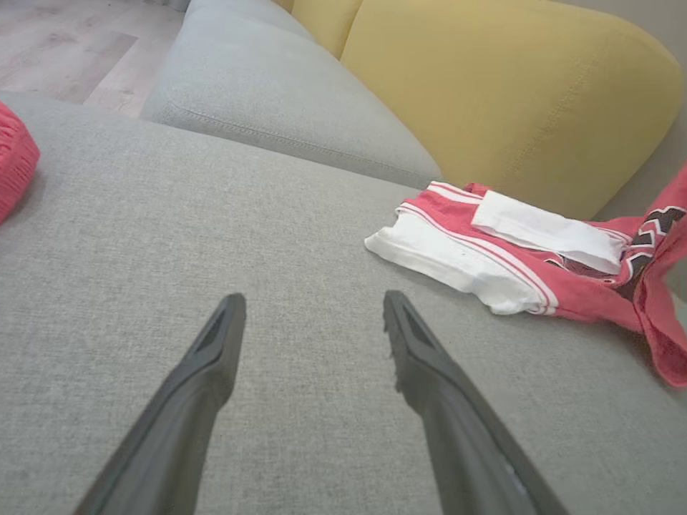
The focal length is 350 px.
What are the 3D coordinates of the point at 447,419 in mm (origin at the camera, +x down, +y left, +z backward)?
(31, -20, -67)

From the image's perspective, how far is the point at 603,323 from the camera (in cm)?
33.9

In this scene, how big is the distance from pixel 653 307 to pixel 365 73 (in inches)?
45.28

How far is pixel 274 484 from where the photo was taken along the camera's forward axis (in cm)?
13.3

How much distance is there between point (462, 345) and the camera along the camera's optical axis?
234 mm

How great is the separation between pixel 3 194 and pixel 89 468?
15.0cm

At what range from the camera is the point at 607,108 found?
23.85 inches

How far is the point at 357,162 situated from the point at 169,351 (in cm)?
50.9

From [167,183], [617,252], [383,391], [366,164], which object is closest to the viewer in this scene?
[383,391]

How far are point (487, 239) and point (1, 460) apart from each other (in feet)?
1.120

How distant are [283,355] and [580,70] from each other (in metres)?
0.673

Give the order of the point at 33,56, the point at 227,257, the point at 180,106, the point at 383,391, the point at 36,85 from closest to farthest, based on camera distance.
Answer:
the point at 383,391 → the point at 227,257 → the point at 180,106 → the point at 36,85 → the point at 33,56

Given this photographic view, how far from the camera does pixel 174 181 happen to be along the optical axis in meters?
0.257

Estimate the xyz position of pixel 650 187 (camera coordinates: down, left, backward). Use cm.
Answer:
(-13.8, -60.6, -72.7)

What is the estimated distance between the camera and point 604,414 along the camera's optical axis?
0.242 metres

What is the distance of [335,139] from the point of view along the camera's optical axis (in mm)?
592

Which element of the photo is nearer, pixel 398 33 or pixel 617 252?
pixel 617 252

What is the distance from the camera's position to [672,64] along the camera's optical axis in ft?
2.041

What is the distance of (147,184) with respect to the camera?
241mm

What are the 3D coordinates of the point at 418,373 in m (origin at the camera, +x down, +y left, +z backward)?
(0.026, -0.017, -0.079)

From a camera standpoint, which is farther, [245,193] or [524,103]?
[524,103]

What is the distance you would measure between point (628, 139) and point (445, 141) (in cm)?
32.3

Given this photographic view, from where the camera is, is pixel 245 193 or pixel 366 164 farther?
pixel 366 164
